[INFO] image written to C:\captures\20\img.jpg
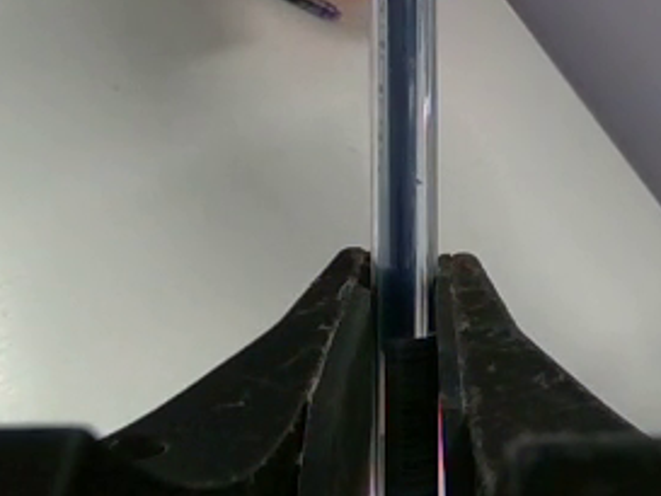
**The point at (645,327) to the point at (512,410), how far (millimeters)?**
577 millimeters.

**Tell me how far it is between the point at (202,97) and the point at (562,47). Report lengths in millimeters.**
449 millimeters.

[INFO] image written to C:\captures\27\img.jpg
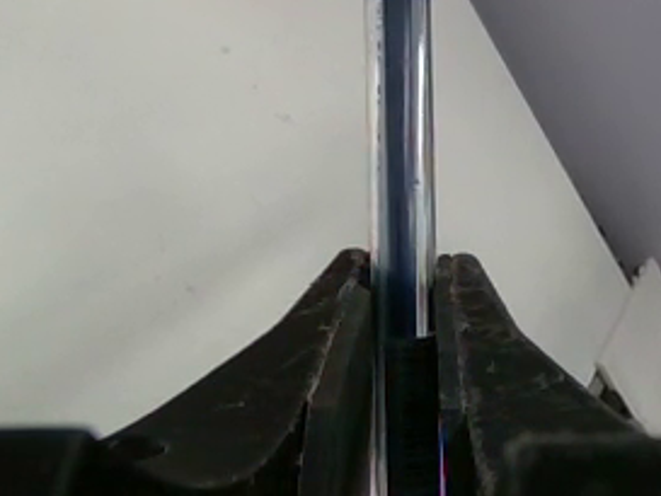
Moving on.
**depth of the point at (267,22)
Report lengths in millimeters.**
482 millimeters.

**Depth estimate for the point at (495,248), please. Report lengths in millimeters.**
577 millimeters.

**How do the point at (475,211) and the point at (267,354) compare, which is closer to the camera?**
The point at (267,354).

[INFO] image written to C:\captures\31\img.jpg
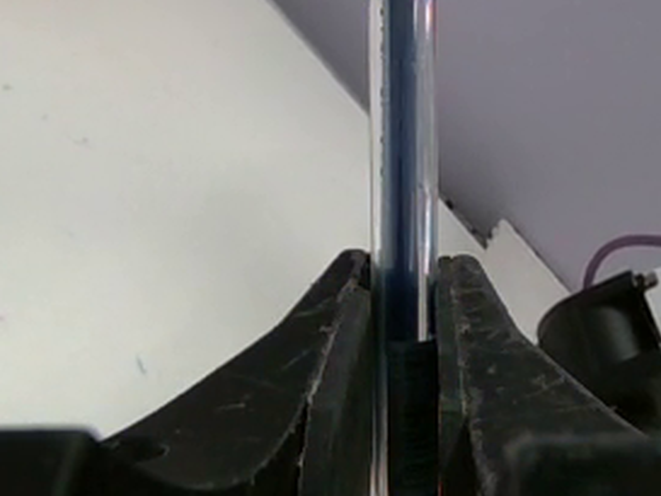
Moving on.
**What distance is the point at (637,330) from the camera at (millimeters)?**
471 millimeters.

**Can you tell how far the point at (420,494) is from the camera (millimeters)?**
129 millimeters.

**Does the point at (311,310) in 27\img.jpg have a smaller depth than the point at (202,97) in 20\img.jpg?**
Yes.

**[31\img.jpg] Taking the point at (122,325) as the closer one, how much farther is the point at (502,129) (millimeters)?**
345 millimeters.

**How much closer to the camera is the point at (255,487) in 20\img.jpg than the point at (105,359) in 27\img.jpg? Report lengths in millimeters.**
271 millimeters.

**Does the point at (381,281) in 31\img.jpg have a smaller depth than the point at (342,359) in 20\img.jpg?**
No.

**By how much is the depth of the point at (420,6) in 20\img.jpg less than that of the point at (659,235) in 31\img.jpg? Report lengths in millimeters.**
648 millimeters.

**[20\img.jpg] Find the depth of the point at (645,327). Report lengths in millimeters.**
625 millimeters.

